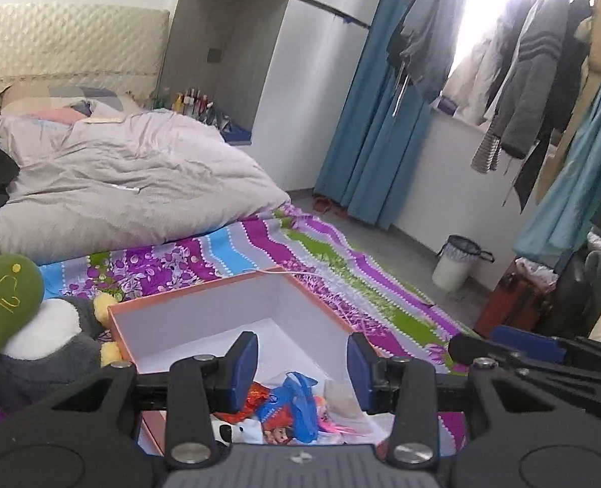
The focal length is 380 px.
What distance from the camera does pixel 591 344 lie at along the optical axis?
0.192 meters

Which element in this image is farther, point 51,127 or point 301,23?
point 301,23

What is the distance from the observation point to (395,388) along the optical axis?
0.096m

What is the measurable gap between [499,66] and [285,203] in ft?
3.602

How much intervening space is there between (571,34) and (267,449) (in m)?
1.355

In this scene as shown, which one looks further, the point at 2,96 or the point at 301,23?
the point at 301,23

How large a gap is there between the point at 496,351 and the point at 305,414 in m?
0.309

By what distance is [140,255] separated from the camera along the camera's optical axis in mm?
726

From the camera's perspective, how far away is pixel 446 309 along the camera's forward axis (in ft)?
6.529

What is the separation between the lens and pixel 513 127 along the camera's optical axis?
901 millimetres

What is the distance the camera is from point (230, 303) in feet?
1.996

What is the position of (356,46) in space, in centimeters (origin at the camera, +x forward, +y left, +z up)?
(216.9, -35.4, 127.6)

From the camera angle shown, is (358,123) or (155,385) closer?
(155,385)

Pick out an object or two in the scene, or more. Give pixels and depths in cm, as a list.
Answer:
- blue plastic packet [299, 403]: 46.0 cm
- pink tuft [338, 428]: 45.7 cm
- white waste bin [455, 267]: 207.6 cm
- small black-and-white panda plush [236, 433]: 41.1 cm

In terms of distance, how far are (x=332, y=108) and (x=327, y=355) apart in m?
2.077

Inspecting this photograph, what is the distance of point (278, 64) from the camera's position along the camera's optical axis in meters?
1.856

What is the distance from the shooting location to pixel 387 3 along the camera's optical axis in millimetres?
2015

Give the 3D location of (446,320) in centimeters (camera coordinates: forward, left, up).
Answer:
(83.0, -34.5, -18.0)
